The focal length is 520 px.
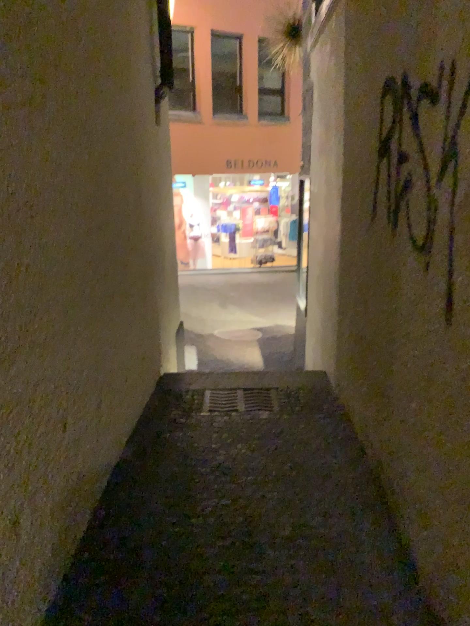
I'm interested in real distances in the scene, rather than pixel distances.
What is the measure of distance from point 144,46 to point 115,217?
55.5 inches

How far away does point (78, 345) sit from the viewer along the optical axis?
218 cm

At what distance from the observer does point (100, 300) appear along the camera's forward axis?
2.52m

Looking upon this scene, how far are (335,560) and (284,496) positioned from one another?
46 centimetres

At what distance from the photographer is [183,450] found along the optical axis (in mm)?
2906

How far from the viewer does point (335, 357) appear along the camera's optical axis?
3801 mm

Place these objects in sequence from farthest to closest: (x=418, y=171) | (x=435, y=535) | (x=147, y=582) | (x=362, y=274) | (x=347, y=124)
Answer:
(x=347, y=124) > (x=362, y=274) > (x=147, y=582) > (x=418, y=171) > (x=435, y=535)

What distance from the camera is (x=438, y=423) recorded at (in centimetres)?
163

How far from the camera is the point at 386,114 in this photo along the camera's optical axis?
6.87 ft

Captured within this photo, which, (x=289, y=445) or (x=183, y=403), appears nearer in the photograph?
(x=289, y=445)

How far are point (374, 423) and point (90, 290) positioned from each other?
57.1 inches

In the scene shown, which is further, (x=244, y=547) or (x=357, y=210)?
(x=357, y=210)

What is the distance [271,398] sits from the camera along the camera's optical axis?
11.9ft

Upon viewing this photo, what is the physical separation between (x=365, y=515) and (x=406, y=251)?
1176 millimetres

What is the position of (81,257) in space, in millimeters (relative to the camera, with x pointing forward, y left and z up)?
(2221, 652, 210)

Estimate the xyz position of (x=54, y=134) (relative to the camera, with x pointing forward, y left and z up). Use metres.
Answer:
(1.91, 0.66, 0.63)

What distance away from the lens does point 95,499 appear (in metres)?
2.36

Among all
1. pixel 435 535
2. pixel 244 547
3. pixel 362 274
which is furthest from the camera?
pixel 362 274

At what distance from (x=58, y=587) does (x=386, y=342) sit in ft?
5.14

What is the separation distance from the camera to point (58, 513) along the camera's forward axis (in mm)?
1895

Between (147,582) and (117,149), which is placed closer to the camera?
(147,582)

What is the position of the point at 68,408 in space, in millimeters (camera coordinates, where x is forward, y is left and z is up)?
(2037, 646, -400)

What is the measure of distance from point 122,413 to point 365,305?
1.44m
